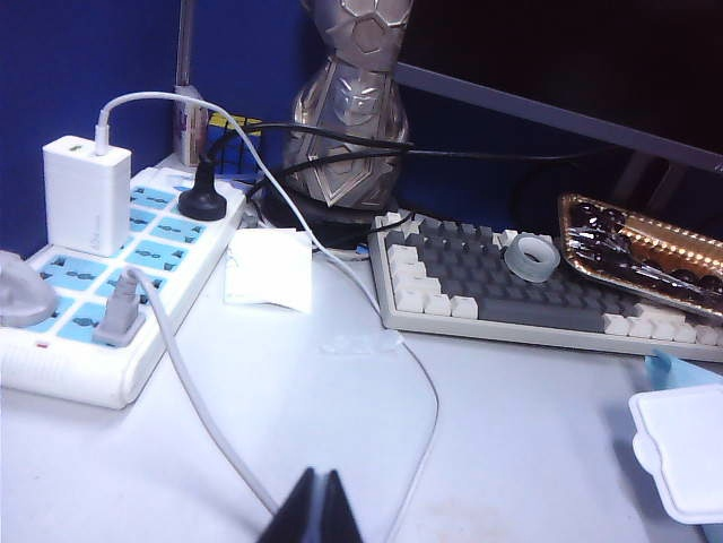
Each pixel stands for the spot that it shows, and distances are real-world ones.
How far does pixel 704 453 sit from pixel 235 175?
1.612 feet

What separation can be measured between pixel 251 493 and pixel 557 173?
50.6cm

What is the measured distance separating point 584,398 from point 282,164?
0.36 m

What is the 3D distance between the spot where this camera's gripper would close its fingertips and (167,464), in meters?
0.21

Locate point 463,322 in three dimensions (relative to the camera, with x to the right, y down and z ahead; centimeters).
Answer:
(7.7, 4.2, 42.5)

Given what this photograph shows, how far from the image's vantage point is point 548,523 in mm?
303

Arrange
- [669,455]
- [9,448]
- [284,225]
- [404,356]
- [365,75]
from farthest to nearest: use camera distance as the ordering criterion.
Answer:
[284,225] → [365,75] → [404,356] → [669,455] → [9,448]

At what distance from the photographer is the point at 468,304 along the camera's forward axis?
1.404 feet

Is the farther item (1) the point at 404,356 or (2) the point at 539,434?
(1) the point at 404,356

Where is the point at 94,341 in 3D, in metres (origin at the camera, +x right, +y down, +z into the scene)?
(-0.155, 0.038, 0.289)

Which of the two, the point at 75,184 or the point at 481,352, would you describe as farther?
the point at 481,352

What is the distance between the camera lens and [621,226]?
535mm

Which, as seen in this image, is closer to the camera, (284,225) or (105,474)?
(105,474)

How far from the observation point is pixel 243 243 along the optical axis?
46.5 cm

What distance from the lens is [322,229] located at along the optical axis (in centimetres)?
50.6

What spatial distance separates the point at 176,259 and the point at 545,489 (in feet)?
0.97

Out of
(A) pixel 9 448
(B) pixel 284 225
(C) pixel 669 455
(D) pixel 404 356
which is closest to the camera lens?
(A) pixel 9 448

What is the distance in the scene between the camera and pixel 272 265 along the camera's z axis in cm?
44.6

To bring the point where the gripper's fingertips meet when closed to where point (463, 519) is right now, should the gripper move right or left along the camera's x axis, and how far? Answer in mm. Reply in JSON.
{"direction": "right", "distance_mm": 61}

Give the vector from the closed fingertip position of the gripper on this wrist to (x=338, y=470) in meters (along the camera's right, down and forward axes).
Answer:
(-0.010, 0.077, 0.204)

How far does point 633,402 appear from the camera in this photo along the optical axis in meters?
0.37

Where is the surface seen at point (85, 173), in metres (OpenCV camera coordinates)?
(-0.181, -0.063, 0.327)

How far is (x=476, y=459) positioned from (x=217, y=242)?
0.846 feet

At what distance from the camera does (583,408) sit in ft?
1.31

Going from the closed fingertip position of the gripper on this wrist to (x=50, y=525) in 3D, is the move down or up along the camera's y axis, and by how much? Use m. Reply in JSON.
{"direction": "down", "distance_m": 0.078}

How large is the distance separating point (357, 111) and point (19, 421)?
13.90 inches

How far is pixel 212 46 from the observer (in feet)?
1.86
